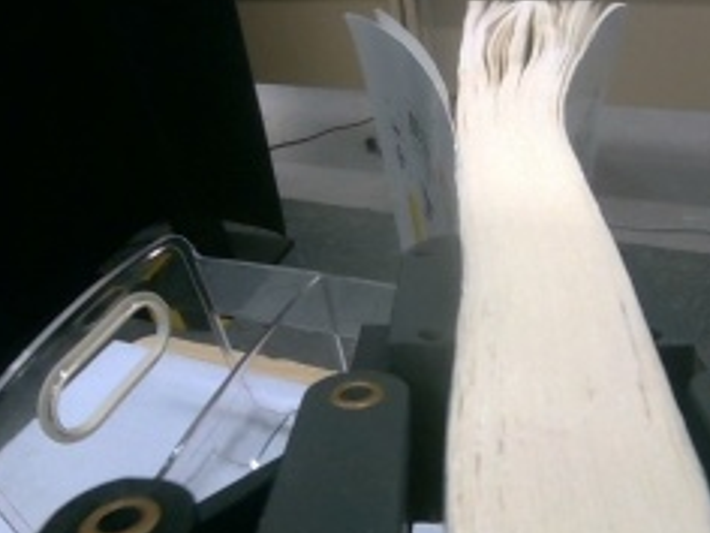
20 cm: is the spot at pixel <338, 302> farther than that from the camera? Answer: Yes.
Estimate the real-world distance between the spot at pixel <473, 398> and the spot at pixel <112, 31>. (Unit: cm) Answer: 137.2 cm.
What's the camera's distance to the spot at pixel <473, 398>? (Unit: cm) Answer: 7.0 cm.
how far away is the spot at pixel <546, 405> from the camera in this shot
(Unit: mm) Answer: 68 mm.
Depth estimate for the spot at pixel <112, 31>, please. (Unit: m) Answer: 1.281 m.
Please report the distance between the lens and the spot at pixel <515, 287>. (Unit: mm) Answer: 83 mm.
